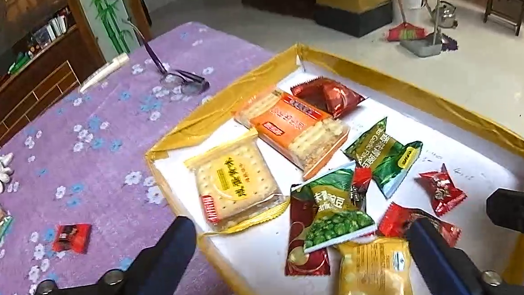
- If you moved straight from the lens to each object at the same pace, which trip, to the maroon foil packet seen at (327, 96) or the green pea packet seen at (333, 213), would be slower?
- The maroon foil packet
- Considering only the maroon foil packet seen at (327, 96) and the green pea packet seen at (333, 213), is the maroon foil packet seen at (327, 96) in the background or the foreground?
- The background
